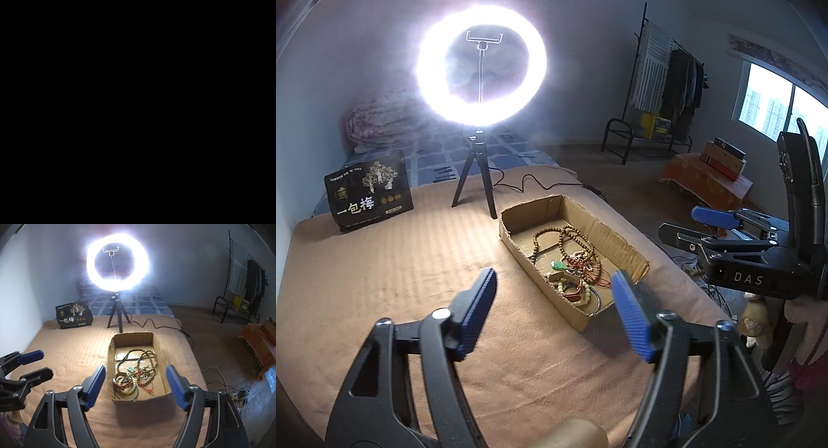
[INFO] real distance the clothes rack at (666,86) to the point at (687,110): 38.9 centimeters
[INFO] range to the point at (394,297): 27.2 centimeters
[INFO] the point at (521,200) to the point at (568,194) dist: 14.5 centimeters
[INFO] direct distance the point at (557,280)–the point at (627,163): 181.6 centimeters
